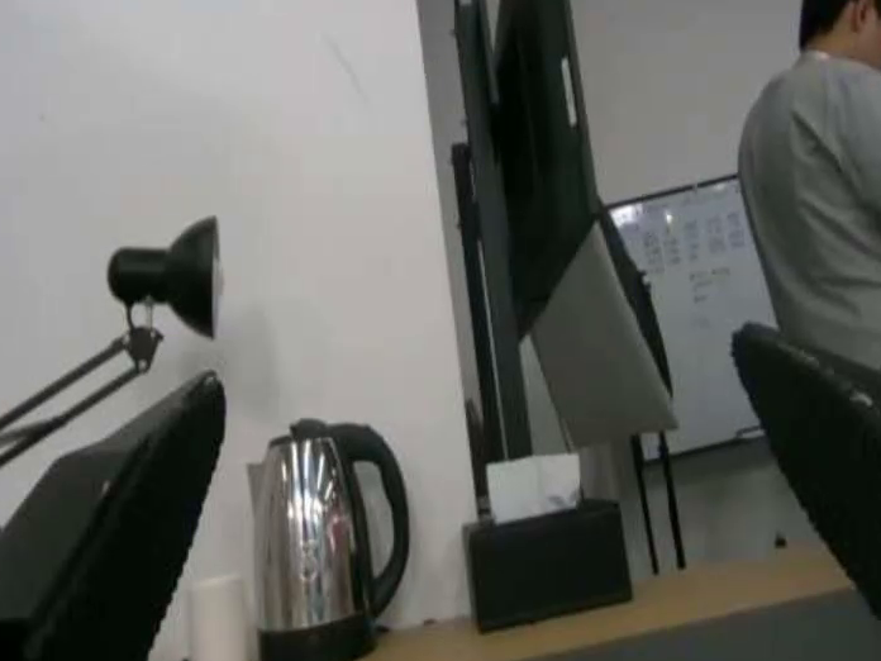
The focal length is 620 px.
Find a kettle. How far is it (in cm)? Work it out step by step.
Pixel: (320, 595)
Edges: (256, 548), (408, 548)
Size in pixels = 408 − 256 = 152 px
Physical size ≈ 19.9 cm
Distance = focal length × physical size ÷ size in pixels = 620 × 19.9 ÷ 152 = 81.2 cm
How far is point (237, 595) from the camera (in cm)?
71.5
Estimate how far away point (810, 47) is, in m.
1.436
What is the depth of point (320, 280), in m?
0.944
